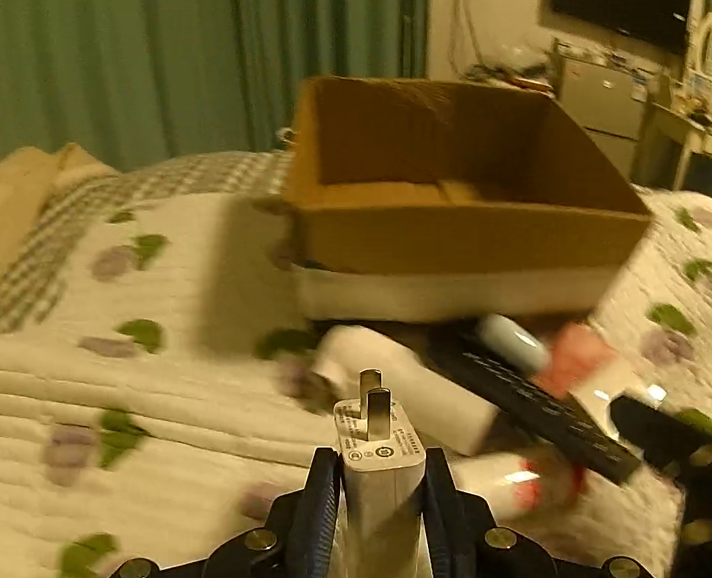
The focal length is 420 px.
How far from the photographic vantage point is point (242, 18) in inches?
67.61

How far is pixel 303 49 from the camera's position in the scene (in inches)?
73.80

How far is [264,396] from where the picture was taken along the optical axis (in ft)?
0.781

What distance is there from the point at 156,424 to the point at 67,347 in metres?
0.090

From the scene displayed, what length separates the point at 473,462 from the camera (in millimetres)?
183

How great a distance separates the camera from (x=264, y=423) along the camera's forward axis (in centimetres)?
21.9

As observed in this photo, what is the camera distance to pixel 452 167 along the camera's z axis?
393 millimetres

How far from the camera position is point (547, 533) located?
0.171 meters

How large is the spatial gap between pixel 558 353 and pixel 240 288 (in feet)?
0.778

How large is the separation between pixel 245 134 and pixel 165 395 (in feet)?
7.002

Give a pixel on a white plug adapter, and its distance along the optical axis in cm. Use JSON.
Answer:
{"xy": [383, 488], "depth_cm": 9.6}

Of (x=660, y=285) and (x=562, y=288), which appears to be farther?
(x=660, y=285)

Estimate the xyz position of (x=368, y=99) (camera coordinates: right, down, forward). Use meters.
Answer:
(0.009, -0.165, 0.333)

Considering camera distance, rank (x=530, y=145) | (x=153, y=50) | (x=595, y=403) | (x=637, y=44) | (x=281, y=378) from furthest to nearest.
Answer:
(x=637, y=44), (x=153, y=50), (x=530, y=145), (x=281, y=378), (x=595, y=403)

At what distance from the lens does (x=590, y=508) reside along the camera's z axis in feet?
0.595

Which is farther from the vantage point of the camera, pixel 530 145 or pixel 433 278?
pixel 530 145

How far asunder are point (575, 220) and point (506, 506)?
160 millimetres

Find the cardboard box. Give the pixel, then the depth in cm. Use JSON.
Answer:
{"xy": [460, 218], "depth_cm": 20.7}

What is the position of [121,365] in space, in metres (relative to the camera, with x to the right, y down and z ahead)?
(-0.145, 0.041, 0.224)
